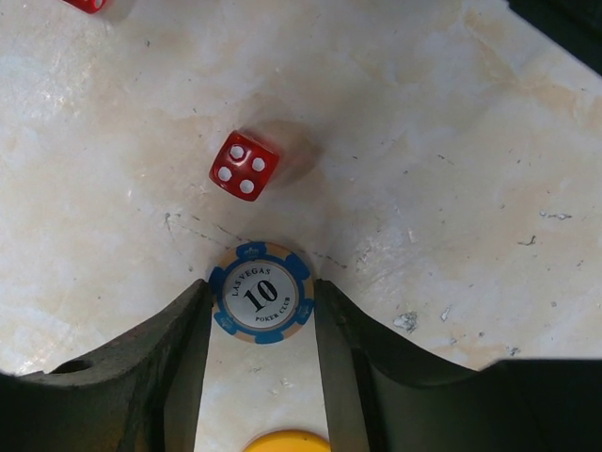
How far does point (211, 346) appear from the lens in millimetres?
157

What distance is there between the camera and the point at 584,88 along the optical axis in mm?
139

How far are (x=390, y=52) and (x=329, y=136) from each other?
33 mm

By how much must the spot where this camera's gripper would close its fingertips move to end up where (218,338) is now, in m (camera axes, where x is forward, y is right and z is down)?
(0.008, -0.019, 0.022)

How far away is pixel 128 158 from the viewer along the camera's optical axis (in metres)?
0.138

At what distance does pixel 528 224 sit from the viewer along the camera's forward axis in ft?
0.490

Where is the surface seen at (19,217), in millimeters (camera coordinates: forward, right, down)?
(142, -103, -3)

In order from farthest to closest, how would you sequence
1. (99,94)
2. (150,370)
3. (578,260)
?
(578,260) → (99,94) → (150,370)

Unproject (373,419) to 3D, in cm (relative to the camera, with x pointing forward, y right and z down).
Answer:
(6.5, 1.1, 3.1)

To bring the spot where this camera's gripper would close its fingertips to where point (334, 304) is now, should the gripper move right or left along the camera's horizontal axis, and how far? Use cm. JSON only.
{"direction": "right", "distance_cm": 2.3}

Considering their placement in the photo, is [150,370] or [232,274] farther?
[232,274]

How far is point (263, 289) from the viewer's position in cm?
14.9

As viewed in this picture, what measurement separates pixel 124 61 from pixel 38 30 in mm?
30

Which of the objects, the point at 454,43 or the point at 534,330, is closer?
the point at 454,43

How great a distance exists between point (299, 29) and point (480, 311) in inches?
4.71

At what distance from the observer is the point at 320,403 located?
0.540 ft

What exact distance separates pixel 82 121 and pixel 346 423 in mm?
125

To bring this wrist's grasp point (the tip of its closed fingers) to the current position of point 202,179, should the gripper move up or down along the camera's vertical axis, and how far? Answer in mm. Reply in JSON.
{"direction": "up", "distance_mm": 38}

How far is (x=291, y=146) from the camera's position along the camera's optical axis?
0.139 m

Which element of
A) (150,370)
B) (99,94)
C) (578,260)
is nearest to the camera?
(150,370)

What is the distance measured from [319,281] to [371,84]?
0.068m

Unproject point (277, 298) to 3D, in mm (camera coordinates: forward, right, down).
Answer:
(150, -9, 27)

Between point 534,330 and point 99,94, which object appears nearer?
point 99,94

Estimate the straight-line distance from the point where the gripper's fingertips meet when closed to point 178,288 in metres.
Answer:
0.033

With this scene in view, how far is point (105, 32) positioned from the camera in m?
0.128

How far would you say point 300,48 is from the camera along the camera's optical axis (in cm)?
13.2

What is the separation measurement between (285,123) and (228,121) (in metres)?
0.019
